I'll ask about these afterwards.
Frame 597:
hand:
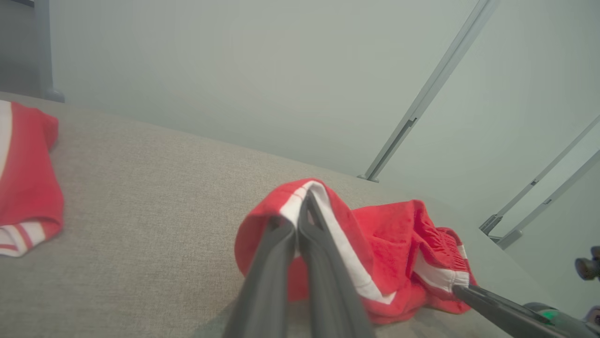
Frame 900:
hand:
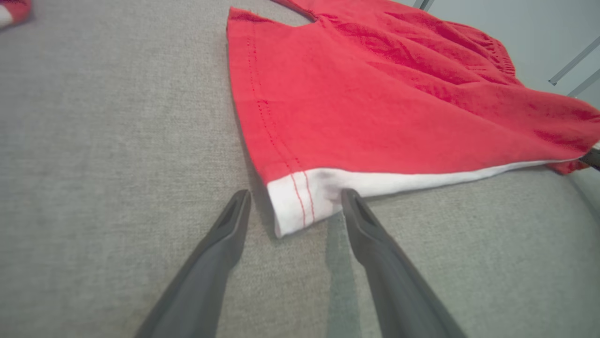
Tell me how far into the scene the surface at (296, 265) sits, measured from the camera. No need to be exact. Roughly 0.09m.
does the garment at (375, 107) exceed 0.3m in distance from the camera No.
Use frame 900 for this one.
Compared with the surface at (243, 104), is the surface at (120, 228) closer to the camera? Yes.
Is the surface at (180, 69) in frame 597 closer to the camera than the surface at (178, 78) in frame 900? No.
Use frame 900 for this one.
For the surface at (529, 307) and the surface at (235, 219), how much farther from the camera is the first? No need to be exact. Roughly 0.03m.
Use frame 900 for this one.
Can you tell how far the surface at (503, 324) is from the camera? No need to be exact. Roughly 0.11m.
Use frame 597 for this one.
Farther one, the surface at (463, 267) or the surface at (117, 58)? The surface at (117, 58).
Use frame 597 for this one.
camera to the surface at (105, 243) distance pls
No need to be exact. Roughly 0.17m.
